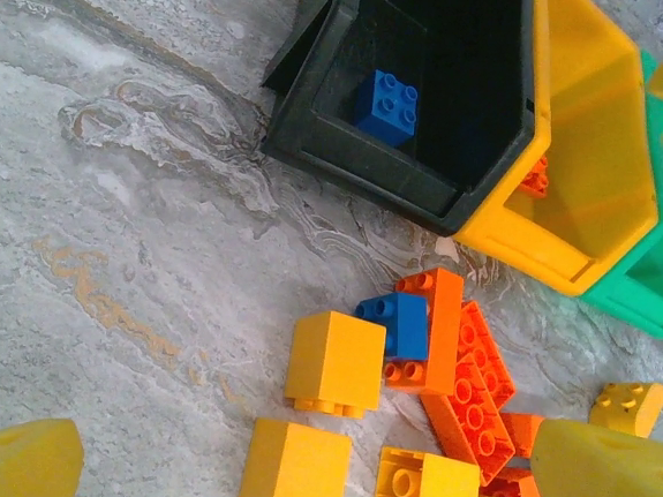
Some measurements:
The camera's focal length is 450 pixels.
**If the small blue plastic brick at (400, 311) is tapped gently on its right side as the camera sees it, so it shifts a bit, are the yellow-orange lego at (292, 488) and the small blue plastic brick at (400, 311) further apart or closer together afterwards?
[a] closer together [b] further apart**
a

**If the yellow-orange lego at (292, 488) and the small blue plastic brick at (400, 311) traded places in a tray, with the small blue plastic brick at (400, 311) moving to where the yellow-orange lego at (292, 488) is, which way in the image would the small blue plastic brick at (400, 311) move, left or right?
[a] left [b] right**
a

